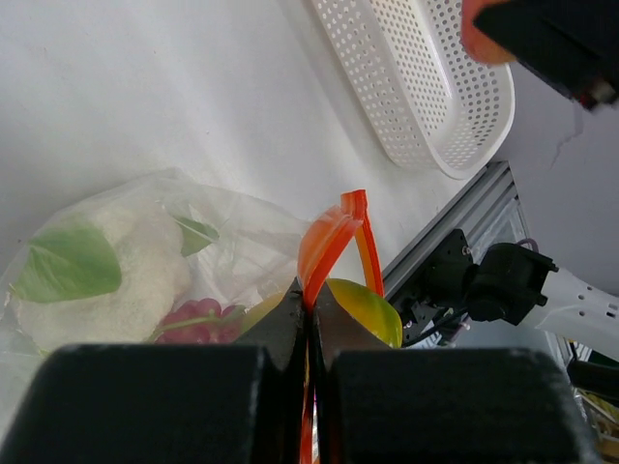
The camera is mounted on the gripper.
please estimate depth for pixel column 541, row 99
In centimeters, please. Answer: 59.7 cm
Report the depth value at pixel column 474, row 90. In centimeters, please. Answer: 55.8 cm
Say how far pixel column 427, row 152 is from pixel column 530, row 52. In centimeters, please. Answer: 18.9 cm
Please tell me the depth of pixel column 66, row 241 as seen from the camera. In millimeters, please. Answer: 274 mm
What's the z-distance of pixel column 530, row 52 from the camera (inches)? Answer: 9.1 in
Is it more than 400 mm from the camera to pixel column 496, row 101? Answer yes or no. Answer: Yes
